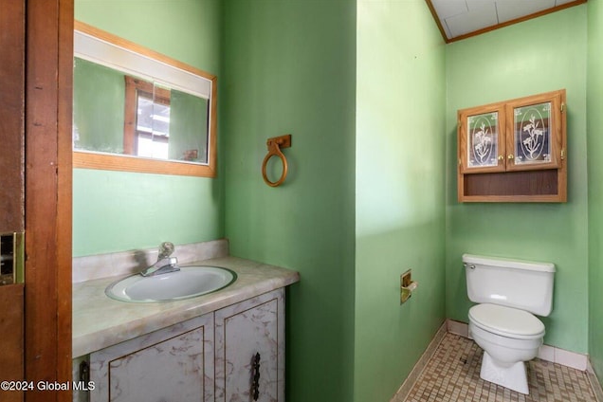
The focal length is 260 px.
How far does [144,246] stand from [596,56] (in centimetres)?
273

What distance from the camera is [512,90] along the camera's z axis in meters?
1.99

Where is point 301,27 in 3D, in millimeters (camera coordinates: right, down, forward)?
(-2, -819, 1243)

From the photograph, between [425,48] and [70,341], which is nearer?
[70,341]

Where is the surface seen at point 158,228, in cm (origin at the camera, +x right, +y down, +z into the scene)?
(-72, 14, 133)

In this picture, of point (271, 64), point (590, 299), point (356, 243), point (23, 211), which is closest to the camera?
point (23, 211)

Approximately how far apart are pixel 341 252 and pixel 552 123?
5.85ft

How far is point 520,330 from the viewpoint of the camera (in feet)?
4.92

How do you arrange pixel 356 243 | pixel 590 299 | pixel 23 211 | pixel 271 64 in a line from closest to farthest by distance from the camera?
pixel 23 211, pixel 356 243, pixel 271 64, pixel 590 299

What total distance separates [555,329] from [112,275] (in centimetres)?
276

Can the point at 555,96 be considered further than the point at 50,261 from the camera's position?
Yes

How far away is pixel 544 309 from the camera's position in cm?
175

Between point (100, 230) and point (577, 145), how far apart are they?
9.29ft

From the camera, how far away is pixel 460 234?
218 centimetres

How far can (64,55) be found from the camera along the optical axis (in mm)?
486

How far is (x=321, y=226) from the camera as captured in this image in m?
1.16

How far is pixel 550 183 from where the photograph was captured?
188cm

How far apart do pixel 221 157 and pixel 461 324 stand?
90.3 inches

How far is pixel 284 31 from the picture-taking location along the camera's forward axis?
51.5 inches

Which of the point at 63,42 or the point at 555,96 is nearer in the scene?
the point at 63,42

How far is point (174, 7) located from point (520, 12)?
7.64 ft

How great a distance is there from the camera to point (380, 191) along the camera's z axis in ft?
4.09

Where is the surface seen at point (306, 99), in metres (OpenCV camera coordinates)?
(0.02, -0.47, 1.21)
